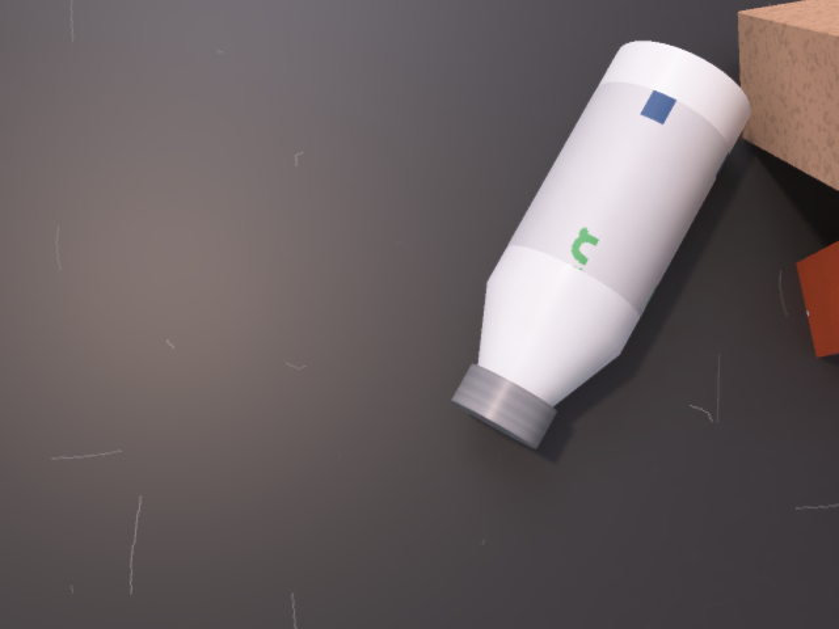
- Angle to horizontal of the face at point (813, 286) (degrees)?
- 90 degrees
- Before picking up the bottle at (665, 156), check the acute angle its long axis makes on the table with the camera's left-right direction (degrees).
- 60 degrees
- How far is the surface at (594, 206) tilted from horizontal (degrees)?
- 15 degrees
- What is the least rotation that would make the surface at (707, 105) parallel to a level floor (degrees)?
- 22 degrees
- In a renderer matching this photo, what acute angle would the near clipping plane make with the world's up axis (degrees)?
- 82 degrees
